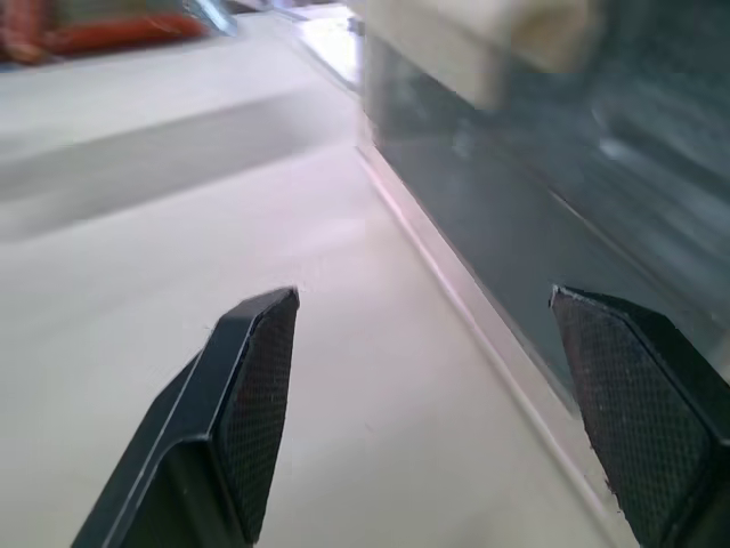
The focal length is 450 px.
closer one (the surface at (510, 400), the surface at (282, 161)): surface at (510, 400)
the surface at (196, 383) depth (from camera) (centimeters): 6.5
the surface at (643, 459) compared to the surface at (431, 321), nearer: surface at (643, 459)
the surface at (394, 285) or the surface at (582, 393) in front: surface at (582, 393)
